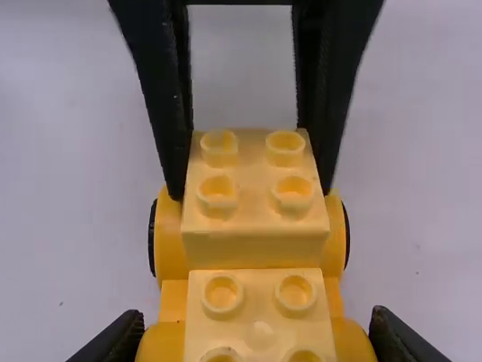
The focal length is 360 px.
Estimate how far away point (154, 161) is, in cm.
15.7
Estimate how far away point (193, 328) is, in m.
0.074
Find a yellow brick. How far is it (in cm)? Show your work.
Location: (259, 354)
Endpoints: (185, 340), (333, 340)
Apparent size = 333 - 185 = 148 px
Actual size ≈ 3.0 cm
Depth = focal length · actual size / apparent size = 360 · 3.0 / 148 = 7.3 cm
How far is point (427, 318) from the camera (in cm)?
11.9
